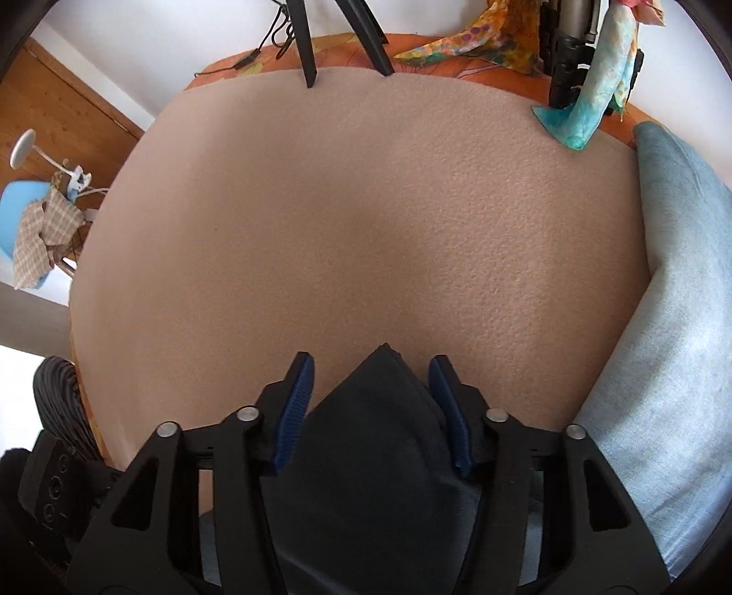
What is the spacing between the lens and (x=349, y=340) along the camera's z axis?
0.143 metres

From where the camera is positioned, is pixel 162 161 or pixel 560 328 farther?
pixel 162 161

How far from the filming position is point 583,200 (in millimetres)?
122

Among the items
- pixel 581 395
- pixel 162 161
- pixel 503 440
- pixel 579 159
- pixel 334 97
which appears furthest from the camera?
pixel 162 161

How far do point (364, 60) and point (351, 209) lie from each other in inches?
7.35

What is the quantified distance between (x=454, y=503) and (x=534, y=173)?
0.175 meters

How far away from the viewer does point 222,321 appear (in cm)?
17.1

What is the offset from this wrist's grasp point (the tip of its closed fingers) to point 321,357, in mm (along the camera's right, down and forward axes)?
(-26, -1, 15)

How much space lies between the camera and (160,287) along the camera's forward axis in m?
0.204

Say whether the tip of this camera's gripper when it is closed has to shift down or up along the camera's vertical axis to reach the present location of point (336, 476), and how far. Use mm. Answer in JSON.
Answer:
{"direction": "down", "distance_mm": 46}

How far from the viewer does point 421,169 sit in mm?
156

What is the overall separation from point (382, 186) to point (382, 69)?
0.434 feet

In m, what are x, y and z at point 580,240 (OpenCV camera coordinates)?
(0.114, -0.026, 0.118)

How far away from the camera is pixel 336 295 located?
15.1 cm

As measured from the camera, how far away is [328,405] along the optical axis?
11.8cm

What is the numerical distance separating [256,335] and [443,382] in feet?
0.372

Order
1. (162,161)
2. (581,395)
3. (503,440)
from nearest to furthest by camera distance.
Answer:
(503,440), (581,395), (162,161)

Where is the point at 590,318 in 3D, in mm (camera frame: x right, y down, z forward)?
(111, 15, 108)

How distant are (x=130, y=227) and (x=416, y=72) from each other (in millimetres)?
373

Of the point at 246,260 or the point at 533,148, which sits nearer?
the point at 533,148

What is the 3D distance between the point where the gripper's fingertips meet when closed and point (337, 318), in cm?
3.3

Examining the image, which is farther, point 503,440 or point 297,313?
point 297,313

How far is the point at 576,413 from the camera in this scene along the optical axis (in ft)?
0.325

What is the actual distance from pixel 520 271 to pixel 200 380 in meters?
0.210

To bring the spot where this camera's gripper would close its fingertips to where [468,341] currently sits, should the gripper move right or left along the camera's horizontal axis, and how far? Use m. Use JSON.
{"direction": "right", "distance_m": 0.046}

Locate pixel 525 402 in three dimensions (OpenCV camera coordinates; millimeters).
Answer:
(74, 53, 110)

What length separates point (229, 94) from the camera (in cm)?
27.4
